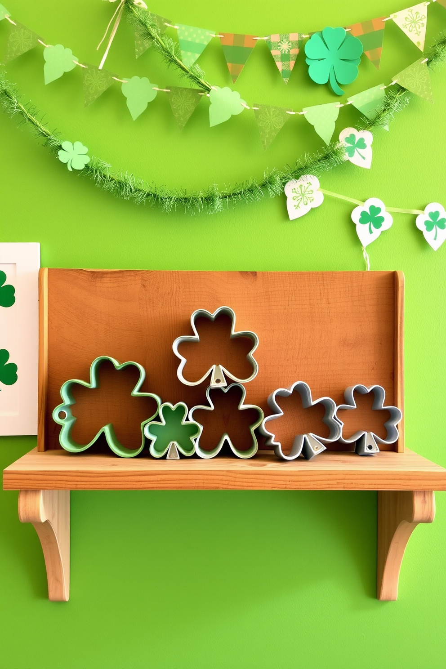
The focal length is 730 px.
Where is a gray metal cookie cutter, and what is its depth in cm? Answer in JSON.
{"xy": [216, 367], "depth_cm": 74.5}
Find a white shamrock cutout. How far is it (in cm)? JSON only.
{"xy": [371, 220], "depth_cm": 85.4}
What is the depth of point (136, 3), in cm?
82.2
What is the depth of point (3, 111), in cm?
83.8
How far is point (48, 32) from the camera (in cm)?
83.9
